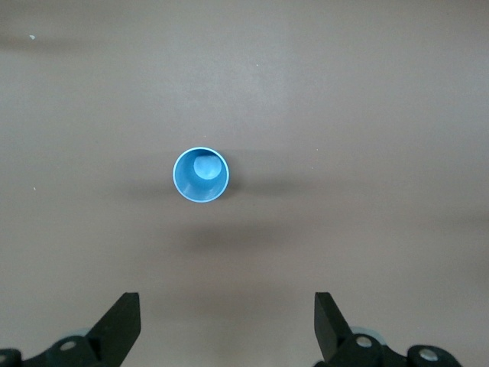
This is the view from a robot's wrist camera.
Q1. With depth held fixed, what translation aligns the gripper with the blue cup near column 201, row 171?
A1. 2.7 inches to the left and 2.3 inches up

Q2. How far does the hand need to go straight ahead to be even with the blue cup near column 201, row 171?
A2. 14.1 inches

